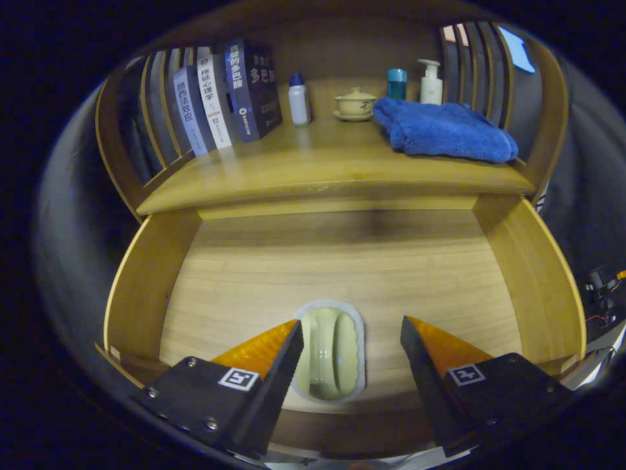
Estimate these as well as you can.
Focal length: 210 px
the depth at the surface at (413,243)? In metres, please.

0.272 metres

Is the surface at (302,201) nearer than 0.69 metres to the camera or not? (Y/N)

Y

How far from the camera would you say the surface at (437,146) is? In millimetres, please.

189 millimetres

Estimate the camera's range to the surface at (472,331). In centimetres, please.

16.7 centimetres

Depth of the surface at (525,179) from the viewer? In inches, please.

6.2 inches

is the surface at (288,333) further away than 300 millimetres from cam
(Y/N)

N

